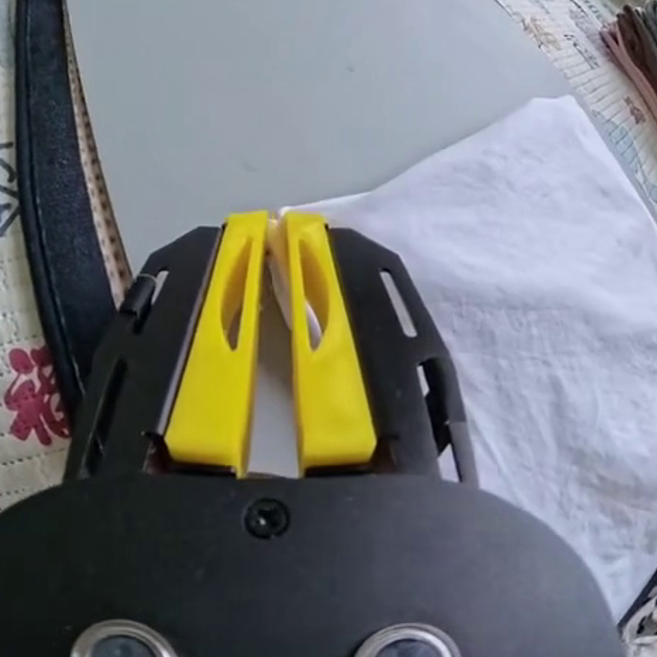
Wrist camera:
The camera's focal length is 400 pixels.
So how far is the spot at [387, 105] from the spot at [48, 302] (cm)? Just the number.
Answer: 34.5
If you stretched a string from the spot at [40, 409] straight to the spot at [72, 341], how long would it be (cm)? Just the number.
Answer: 5.5
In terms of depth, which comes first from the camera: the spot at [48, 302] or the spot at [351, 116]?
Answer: spot at [48, 302]
